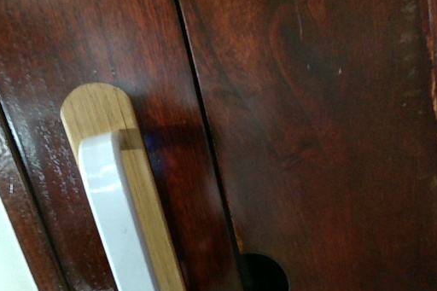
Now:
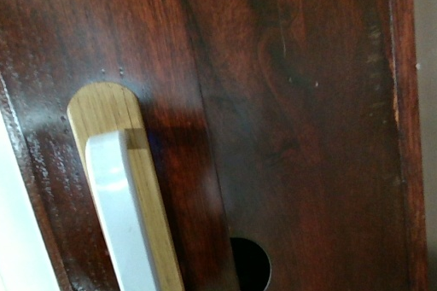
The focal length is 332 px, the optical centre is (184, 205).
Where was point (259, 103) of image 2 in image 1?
[272, 96]
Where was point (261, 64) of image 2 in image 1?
[273, 49]
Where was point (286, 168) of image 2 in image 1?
[305, 171]
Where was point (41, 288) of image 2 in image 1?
out of view
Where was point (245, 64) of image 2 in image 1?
[254, 50]
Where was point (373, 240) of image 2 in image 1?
[407, 249]
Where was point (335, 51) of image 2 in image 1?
[361, 30]
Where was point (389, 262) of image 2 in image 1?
[426, 274]
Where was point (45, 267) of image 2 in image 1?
out of view
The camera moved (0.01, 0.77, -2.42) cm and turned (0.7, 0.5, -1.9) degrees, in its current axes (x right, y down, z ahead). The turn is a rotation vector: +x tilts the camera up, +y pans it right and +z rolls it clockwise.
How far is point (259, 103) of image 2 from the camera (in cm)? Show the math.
Match in image 1: (272, 96)
Lens distortion: small
Corrected for the turn = (272, 96) rotated by (-0.7, -0.5, 1.9) degrees = (272, 104)
Disparity in x = 272 - 259 = 13 px
Pixels from centre = 272 - 184 = 88 px
Depth = (focal length * move right - pixels from centre * move ahead) / disparity = (332 * 0.01 - 88 * (-2.42)) / 13 = (3.32 - (-212.96)) / 13 = 216.28 / 13 = 16.6 cm
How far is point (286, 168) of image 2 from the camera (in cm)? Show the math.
Match in image 1: (305, 171)
Lens distortion: small
Corrected for the turn = (305, 171) rotated by (-0.7, -0.5, 1.9) degrees = (303, 179)
Disparity in x = 303 - 286 = 17 px
Pixels from centre = 303 - 184 = 119 px
Depth = (focal length * move right - pixels from centre * move ahead) / disparity = (332 * 0.01 - 119 * (-2.42)) / 17 = (3.32 - (-287.98)) / 17 = 291.3 / 17 = 17.1 cm
